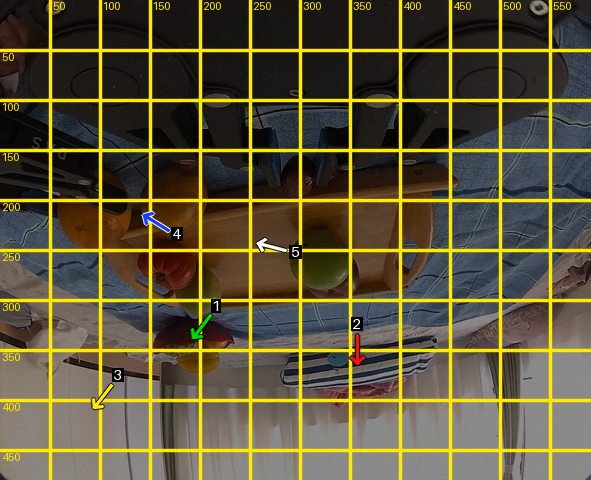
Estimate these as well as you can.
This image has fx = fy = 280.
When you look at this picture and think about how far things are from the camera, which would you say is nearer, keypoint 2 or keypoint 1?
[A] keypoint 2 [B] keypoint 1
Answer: [B]
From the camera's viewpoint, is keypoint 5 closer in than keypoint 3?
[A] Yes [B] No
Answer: [A]
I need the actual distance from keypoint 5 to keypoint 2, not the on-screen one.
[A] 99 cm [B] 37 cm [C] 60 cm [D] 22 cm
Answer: [A]
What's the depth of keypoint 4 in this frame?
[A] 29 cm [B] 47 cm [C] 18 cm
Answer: [C]
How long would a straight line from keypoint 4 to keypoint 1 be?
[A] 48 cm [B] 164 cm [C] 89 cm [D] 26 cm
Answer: [A]
